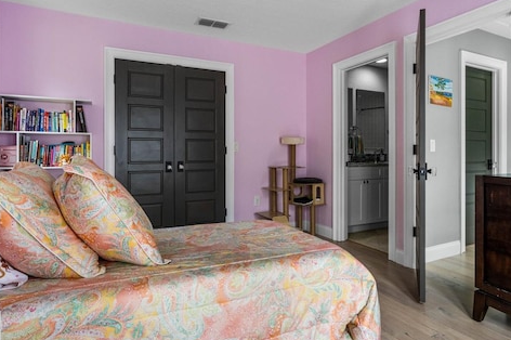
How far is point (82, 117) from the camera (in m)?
3.312
